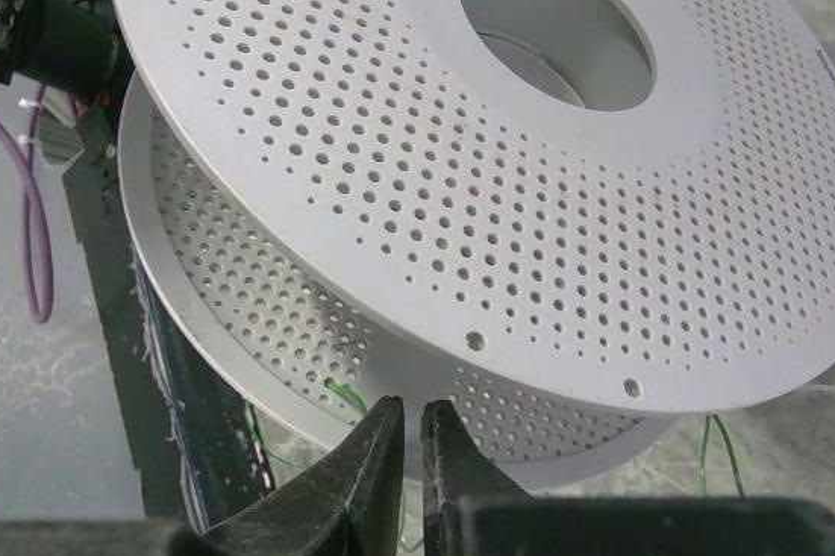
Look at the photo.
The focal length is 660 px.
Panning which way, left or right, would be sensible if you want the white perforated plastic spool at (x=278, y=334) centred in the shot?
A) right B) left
B
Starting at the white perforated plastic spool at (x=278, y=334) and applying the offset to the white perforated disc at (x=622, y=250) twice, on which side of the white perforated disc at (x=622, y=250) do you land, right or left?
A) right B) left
A
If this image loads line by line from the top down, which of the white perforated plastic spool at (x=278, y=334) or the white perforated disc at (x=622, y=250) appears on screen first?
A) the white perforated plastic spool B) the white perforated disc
B
